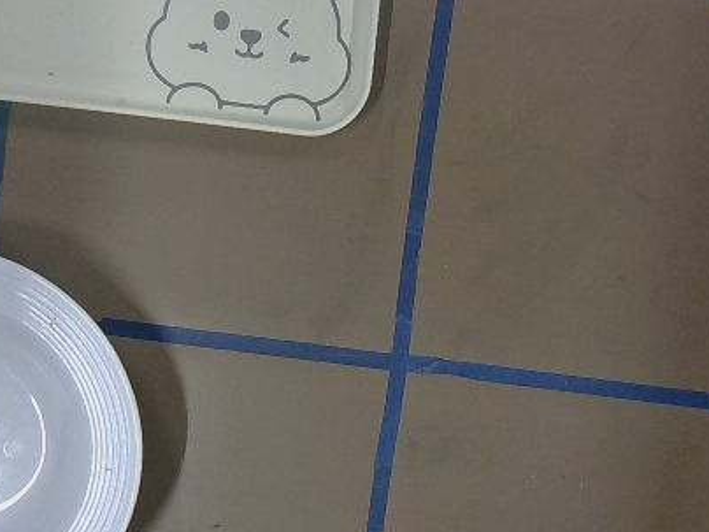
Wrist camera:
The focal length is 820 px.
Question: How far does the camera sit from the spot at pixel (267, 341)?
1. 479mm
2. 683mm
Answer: 1

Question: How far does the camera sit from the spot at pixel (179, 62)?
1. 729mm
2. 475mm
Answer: 2

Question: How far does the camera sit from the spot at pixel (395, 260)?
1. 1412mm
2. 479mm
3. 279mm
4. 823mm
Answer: 2

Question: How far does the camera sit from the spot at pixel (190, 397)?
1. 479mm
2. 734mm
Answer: 1

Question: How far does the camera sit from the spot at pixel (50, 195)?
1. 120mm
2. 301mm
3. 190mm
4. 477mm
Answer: 4

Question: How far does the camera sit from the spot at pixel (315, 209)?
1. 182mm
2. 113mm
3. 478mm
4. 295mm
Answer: 3

